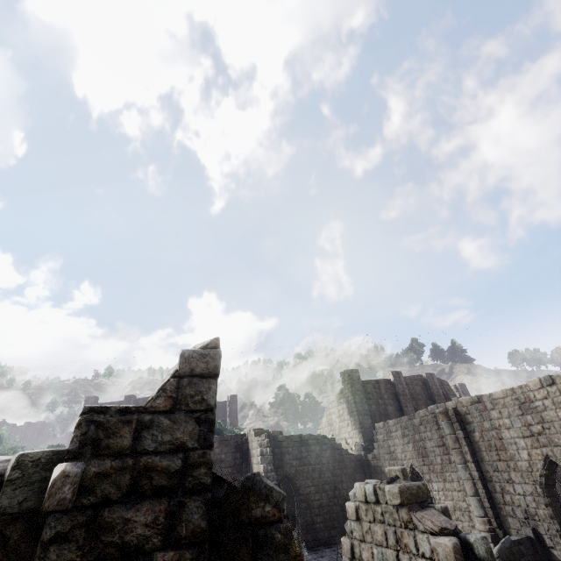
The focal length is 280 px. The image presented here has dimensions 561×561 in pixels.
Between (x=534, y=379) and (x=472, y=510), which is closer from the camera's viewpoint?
(x=534, y=379)

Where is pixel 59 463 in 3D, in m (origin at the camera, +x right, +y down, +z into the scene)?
(-2.09, 1.73, 2.65)

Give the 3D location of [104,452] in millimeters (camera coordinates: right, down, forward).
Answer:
(-1628, 1595, 2598)

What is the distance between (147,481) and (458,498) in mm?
18921

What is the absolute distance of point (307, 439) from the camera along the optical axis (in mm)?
22000

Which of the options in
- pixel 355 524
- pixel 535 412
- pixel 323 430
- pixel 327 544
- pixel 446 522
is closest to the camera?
pixel 446 522

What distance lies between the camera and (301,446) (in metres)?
21.6

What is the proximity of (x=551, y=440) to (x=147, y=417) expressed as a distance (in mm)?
15903

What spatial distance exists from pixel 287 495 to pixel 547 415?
24.7 m

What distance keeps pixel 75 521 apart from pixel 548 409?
16.2 metres

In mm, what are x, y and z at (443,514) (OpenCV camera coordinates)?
(3342, 4802, 5766)

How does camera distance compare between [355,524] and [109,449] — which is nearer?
[109,449]

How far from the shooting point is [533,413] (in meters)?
12.1

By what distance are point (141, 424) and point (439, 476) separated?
19.5 meters

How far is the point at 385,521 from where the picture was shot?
6.63 m

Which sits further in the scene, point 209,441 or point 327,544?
point 327,544

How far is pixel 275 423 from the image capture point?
78.2m

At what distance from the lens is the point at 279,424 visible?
79312 mm

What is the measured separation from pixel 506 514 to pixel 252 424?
75923 mm

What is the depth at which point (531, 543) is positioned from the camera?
11359mm

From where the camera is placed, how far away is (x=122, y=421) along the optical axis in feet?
9.10

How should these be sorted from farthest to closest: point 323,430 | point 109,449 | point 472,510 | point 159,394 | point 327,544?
point 323,430
point 327,544
point 472,510
point 159,394
point 109,449

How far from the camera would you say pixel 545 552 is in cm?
1121
